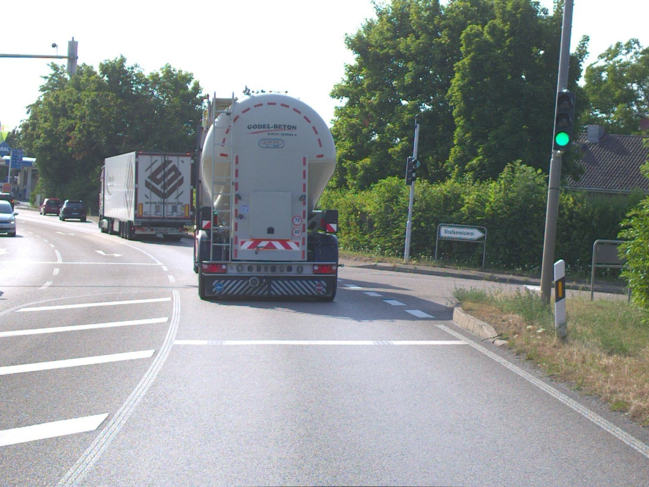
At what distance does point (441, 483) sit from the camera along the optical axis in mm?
8165

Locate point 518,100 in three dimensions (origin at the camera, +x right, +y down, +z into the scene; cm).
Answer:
(661, -483, 4728)

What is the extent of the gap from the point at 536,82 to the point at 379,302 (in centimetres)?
2458

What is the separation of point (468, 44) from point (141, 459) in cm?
4504

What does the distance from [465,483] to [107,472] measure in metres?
2.13

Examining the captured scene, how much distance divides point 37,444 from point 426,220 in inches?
1417

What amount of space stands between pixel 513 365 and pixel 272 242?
10277mm

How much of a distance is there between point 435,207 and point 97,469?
3683 cm

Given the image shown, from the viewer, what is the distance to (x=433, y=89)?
5299cm

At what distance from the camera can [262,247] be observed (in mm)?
24493

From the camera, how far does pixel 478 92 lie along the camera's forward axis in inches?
1897

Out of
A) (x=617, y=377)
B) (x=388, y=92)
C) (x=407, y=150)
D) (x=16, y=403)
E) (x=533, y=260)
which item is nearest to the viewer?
(x=16, y=403)

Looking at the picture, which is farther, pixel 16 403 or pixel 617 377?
pixel 617 377

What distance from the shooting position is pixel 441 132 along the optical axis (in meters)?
51.9

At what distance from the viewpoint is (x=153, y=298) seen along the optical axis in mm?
24914

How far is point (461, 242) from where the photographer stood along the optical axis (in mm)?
44278

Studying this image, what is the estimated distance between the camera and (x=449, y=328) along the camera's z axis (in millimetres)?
19374

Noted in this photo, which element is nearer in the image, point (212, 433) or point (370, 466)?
point (370, 466)

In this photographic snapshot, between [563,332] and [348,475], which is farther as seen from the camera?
[563,332]

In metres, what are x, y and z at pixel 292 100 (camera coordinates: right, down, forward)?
(-0.57, -2.54, 24.87)

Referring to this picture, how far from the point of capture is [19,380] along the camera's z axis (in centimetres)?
1298

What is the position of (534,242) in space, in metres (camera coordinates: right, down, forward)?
(6.46, -0.05, 42.69)

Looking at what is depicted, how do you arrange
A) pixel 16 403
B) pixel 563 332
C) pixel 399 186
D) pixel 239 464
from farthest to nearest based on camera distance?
1. pixel 399 186
2. pixel 563 332
3. pixel 16 403
4. pixel 239 464
